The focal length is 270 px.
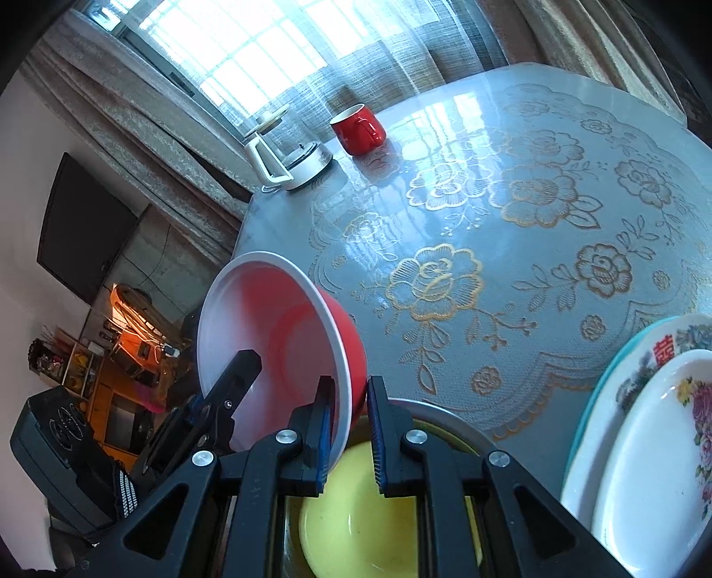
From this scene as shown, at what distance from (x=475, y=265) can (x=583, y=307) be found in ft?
0.343

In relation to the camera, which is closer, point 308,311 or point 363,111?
point 308,311

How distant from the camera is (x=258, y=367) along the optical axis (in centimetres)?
16.0

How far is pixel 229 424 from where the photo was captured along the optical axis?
0.130 meters

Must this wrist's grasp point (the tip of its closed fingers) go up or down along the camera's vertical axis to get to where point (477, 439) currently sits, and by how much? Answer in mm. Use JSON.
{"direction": "down", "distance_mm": 26}

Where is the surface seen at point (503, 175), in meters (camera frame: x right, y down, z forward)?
(0.181, -0.159, 0.257)

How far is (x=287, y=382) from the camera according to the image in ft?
0.557

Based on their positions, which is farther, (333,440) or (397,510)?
(397,510)

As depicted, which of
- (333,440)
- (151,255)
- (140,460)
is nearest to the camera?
(333,440)

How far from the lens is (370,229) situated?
1.083 feet

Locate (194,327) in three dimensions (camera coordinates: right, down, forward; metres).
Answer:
(-0.877, 0.097, 1.363)

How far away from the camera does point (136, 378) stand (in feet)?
5.661

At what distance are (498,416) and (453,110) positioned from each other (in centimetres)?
54.9

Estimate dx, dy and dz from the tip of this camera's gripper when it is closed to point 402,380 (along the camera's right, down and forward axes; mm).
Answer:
(39, 18, 78)

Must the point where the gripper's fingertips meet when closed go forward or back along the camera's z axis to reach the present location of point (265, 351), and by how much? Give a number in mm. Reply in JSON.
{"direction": "forward", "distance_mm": 42}

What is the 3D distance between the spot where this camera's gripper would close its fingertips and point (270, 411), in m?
0.069

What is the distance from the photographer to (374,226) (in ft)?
1.082

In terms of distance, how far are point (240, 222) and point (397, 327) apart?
3.340 feet

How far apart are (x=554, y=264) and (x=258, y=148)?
50.7 cm

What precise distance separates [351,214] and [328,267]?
9.7 cm

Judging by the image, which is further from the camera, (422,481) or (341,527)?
(341,527)

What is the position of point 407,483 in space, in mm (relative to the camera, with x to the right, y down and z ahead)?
(16, 48, 64)

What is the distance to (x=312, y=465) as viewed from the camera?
70 millimetres

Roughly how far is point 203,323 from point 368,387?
0.109 meters

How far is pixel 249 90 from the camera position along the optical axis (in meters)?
0.878

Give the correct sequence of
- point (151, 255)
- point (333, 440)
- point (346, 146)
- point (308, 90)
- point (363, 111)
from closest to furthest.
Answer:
point (333, 440) → point (363, 111) → point (346, 146) → point (308, 90) → point (151, 255)

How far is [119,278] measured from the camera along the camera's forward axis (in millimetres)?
1211
